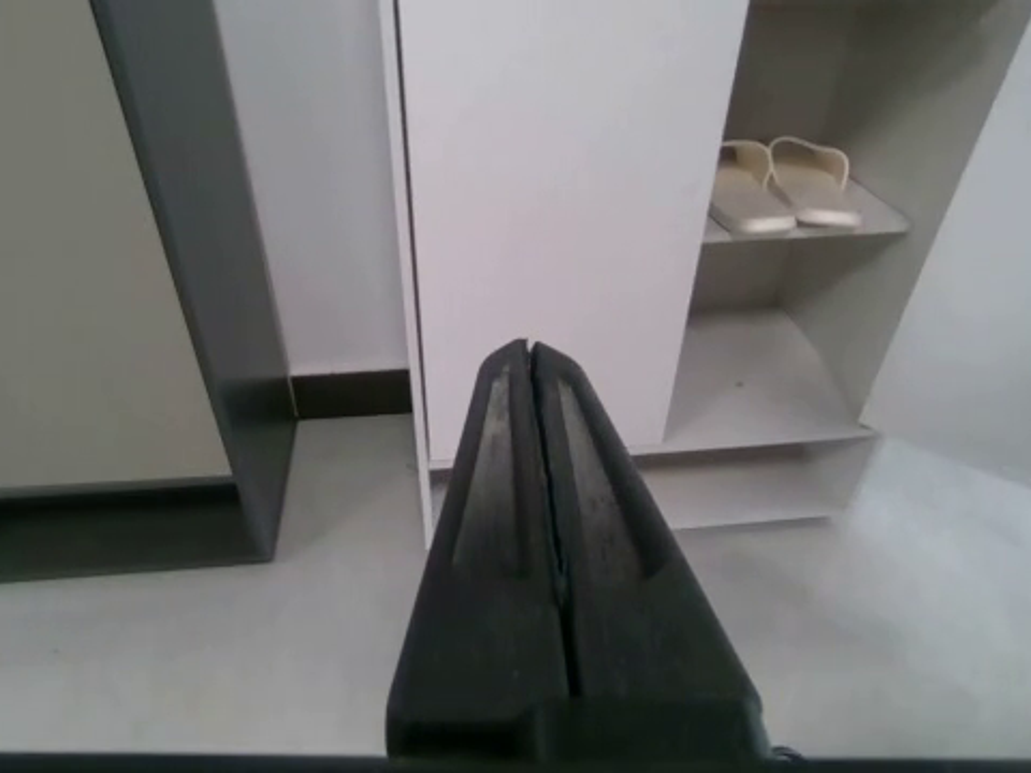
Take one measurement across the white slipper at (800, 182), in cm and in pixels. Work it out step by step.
Physical size ≈ 6.6 cm
Edges: (772, 182), (847, 182)
Size in the image = 847 - 772 = 75 px
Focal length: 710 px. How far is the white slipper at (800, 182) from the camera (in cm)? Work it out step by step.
Depth = focal length × physical size / size in the image = 710 × 6.6 / 75 = 62.5 cm
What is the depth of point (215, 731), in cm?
58.4
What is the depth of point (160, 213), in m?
0.464
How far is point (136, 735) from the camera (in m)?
0.583
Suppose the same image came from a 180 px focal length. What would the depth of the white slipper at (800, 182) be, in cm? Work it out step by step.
Depth = focal length × physical size / size in the image = 180 × 6.6 / 75 = 15.8 cm
